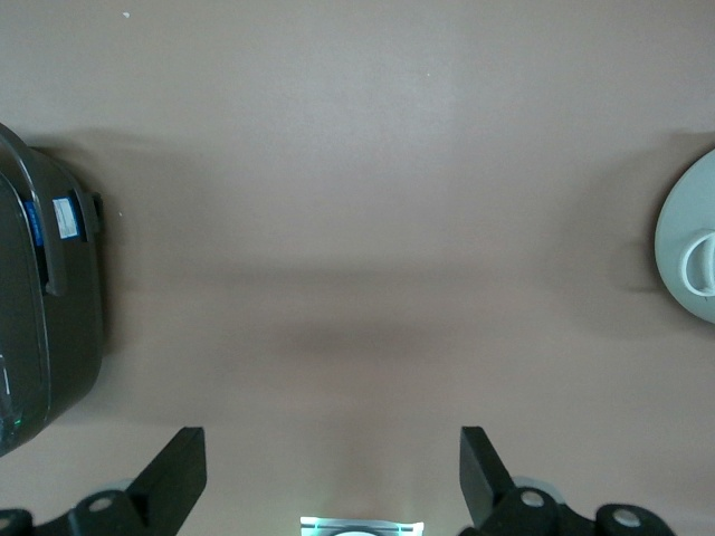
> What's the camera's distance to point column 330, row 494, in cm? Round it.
67
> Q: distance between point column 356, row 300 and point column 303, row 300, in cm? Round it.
7
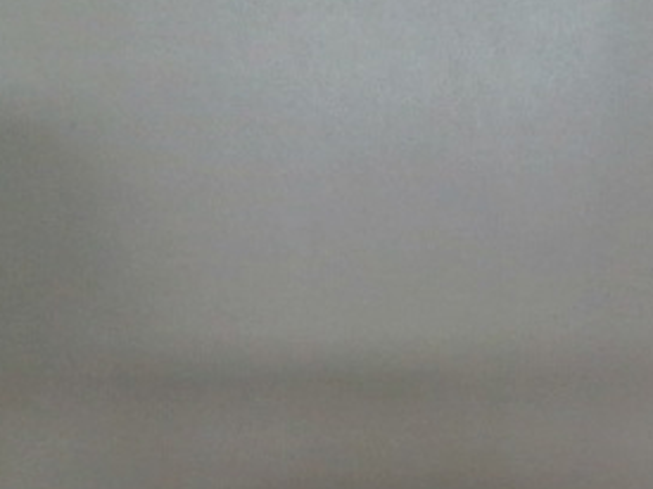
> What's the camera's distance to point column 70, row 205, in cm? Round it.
60
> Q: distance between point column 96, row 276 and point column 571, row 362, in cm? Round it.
31
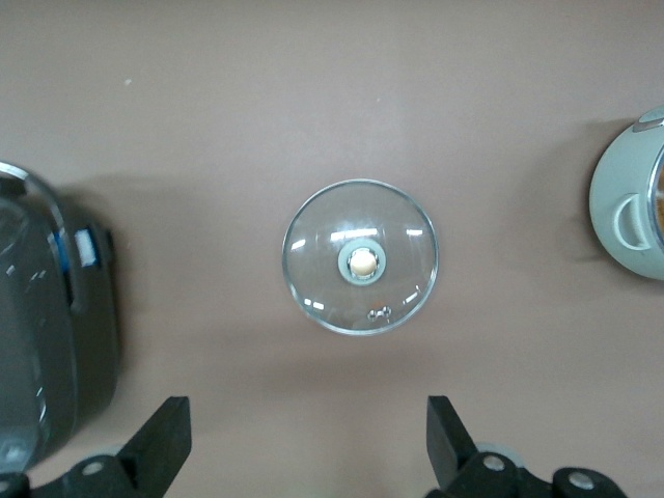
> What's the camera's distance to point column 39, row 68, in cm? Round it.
60
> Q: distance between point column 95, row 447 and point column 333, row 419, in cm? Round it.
39
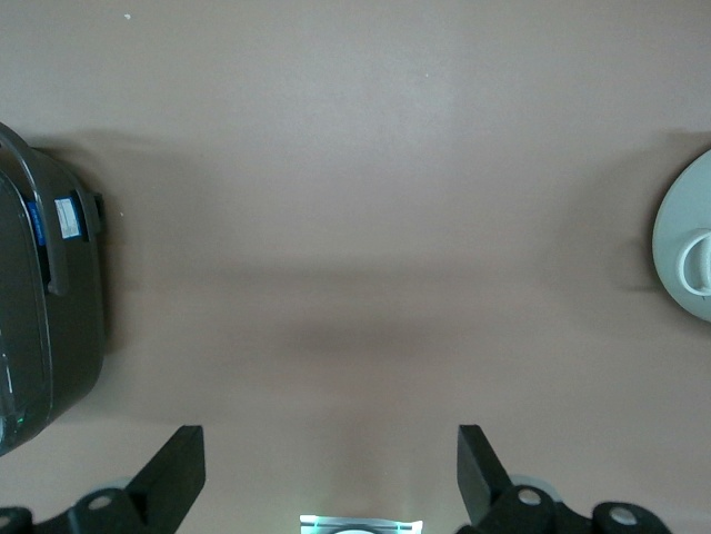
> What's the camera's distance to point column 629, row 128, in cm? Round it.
54
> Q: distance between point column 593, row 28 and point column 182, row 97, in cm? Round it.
52
